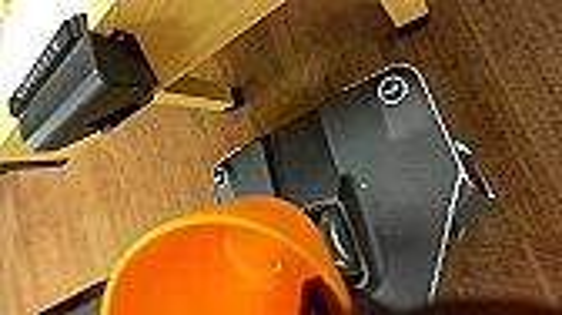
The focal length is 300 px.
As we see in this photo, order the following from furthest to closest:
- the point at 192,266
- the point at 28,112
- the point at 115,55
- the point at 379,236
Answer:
the point at 379,236 → the point at 28,112 → the point at 115,55 → the point at 192,266

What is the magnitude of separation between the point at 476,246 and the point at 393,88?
0.50m

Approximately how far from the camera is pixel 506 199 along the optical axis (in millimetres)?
737

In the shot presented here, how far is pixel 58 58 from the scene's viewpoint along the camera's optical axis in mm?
322

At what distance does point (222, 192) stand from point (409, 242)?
0.53 metres

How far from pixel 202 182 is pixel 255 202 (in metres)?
1.27

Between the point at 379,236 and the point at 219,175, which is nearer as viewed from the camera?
the point at 379,236

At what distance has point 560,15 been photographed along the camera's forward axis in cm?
66.4

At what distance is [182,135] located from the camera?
1.43 metres

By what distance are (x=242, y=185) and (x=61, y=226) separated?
223.0cm

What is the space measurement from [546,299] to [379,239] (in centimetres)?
47.6

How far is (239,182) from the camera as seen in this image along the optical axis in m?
0.85

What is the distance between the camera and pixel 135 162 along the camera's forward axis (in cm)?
167.6

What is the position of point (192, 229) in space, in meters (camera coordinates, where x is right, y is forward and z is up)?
(-0.039, 0.135, -0.032)

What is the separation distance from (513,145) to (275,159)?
22.84 inches

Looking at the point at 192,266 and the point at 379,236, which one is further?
the point at 379,236

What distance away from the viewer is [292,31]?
1041 mm

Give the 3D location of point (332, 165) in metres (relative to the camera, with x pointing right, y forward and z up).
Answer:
(0.122, 0.703, -0.020)

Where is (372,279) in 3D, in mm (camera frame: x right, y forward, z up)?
(180, 589, -239)

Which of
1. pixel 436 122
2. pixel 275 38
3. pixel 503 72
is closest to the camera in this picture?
pixel 436 122

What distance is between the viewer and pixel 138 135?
1641 millimetres

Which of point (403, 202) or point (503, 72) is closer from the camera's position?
point (403, 202)

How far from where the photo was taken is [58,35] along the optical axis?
0.31m
